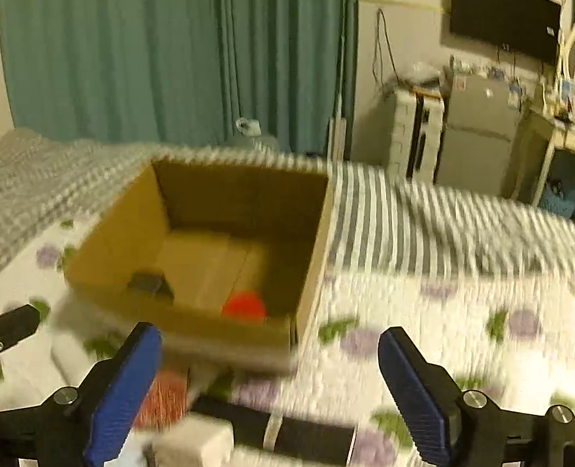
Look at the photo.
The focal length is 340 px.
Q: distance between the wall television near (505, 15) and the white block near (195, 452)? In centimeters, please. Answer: 229.9 cm
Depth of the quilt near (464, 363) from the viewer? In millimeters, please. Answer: 302 mm
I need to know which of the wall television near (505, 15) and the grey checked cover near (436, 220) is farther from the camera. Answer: the wall television
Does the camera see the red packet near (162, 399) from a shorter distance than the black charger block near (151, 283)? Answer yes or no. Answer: yes
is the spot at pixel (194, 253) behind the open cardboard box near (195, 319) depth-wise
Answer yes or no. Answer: yes
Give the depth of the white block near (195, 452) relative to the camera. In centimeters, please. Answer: 20.8 cm
